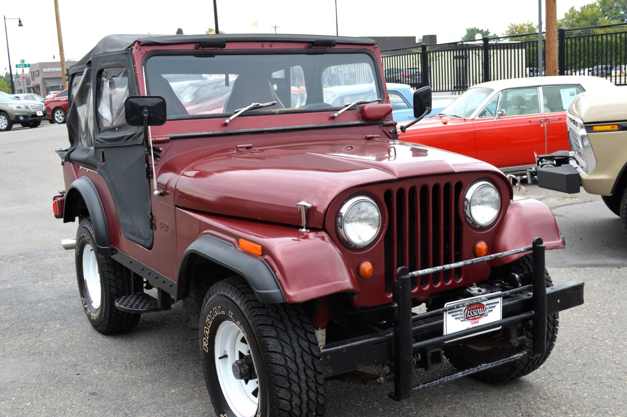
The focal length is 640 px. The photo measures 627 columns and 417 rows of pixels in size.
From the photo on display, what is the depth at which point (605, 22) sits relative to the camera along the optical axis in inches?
2714

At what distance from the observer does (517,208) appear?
3167 mm

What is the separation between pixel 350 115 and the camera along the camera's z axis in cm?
412

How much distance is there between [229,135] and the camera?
12.4 ft

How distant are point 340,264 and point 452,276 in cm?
67

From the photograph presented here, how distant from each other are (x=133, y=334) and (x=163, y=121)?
1930 millimetres

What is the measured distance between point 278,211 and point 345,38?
188 centimetres

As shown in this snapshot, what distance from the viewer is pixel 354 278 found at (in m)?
2.68

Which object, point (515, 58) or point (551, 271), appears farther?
point (515, 58)

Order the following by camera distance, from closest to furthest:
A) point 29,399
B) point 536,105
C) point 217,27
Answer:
point 29,399, point 536,105, point 217,27

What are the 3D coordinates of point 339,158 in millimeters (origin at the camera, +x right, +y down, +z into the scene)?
(128, -248, 3176)

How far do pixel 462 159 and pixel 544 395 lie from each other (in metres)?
1.38

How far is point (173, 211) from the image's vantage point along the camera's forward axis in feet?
11.3

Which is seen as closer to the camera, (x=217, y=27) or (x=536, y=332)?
(x=536, y=332)

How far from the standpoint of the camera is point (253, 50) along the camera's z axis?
398 cm

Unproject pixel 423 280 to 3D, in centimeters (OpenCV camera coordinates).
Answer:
(51, 33, 296)

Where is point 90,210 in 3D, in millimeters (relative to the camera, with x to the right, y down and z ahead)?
(-1510, 17, 4350)

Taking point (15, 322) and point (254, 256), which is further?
point (15, 322)

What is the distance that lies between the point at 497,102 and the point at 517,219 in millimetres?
6867

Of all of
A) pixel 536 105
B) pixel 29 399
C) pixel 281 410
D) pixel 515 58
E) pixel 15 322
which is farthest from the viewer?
pixel 515 58

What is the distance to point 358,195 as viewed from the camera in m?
2.71

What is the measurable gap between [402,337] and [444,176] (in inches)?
30.2

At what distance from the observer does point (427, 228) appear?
288 cm
